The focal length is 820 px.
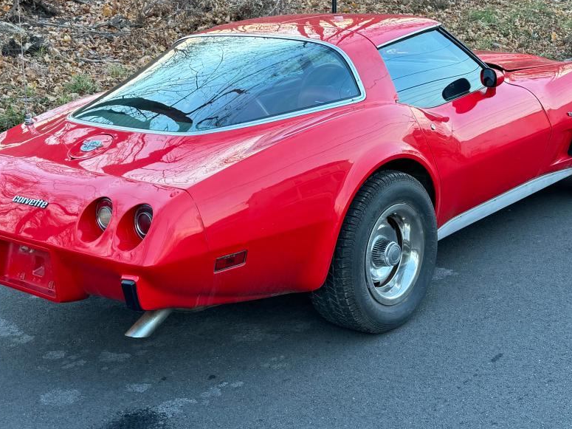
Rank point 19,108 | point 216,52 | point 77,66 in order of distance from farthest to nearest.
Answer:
point 77,66 → point 19,108 → point 216,52

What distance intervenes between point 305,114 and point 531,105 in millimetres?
1674

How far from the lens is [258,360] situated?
3.76m

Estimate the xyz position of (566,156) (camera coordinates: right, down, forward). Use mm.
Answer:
(1798, -373, 5165)

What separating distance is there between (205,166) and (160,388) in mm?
995

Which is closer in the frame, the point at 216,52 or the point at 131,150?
the point at 131,150

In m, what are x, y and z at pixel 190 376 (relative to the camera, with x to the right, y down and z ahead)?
(-0.42, 0.71, 3.65)

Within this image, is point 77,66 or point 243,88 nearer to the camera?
point 243,88

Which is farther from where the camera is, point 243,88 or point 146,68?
point 146,68

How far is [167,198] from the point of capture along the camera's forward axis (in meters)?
3.13

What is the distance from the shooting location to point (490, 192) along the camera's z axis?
15.0 feet

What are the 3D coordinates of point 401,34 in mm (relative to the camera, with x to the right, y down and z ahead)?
(629, -983, 4410)

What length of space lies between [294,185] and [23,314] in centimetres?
184

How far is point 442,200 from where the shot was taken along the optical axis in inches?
165

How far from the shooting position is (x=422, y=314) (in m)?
4.10

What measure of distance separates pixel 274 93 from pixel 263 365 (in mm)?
1255

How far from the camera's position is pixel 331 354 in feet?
12.3

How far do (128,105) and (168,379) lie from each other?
54.8 inches

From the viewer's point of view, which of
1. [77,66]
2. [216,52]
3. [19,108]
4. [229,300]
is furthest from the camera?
[77,66]

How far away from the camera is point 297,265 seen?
136 inches

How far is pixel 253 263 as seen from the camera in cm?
333

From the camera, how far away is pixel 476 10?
12603 millimetres

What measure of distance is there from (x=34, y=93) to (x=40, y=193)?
15.8ft
